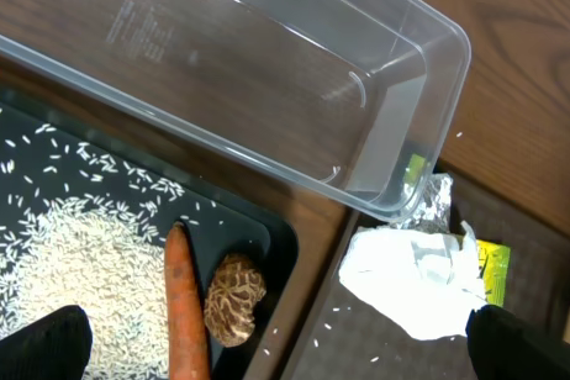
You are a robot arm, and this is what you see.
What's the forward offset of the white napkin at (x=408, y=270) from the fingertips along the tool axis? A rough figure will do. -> 18 cm
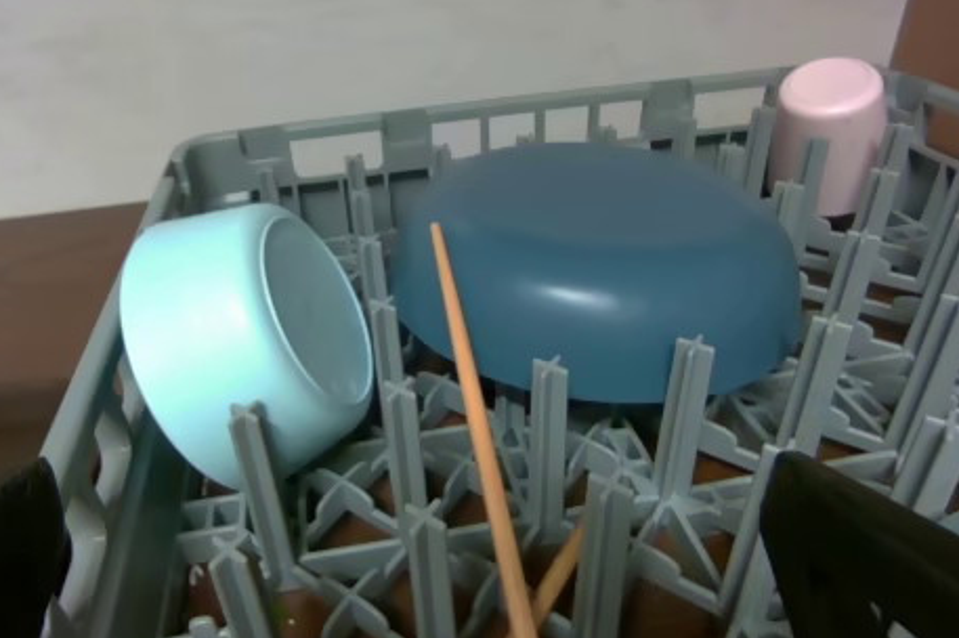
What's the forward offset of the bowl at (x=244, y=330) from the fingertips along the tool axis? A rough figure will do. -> 13 cm
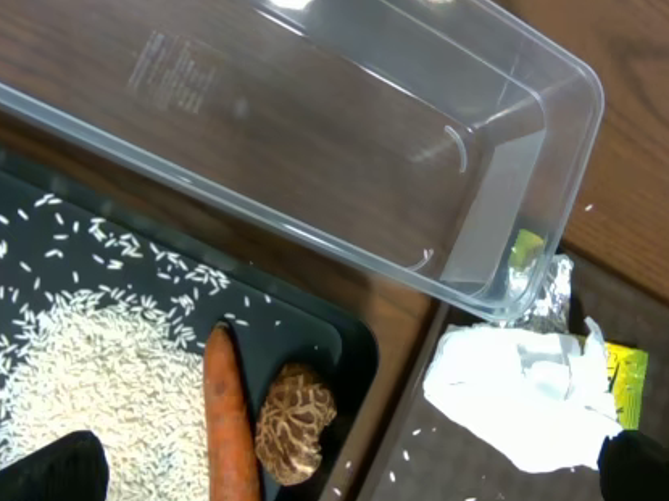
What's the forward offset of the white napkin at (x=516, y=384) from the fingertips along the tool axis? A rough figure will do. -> 18 cm
